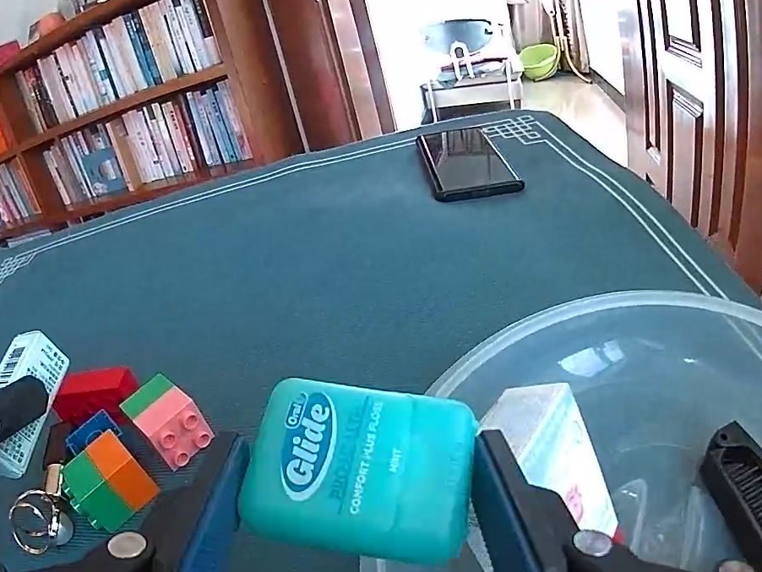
> Is the green-and-orange block at (111, 482) the wrong answer to 'which is more to the right in this image, the green-and-orange block at (111, 482) or the black comb?'
Yes
> If you cut the picture in two and binned the half without the black comb, which half, left or right, did you bin?
Left
> If the green-and-pink block at (170, 423) were put where the black comb is and the black comb where the green-and-pink block at (170, 423) is, would the black comb be moving toward the camera?
No
> If this were one lens of a stereo pair, which would show the smaller disparity between left and right images: the green-and-orange block at (111, 482) or the black phone?
The black phone
> If the black phone and the green-and-orange block at (111, 482) swapped places, would the black phone look bigger to the camera afterward?
Yes
> If this photo were converted to a disparity image with closer points shown lighter, which would be darker, the black comb or the green-and-pink block at (170, 423)?
The green-and-pink block
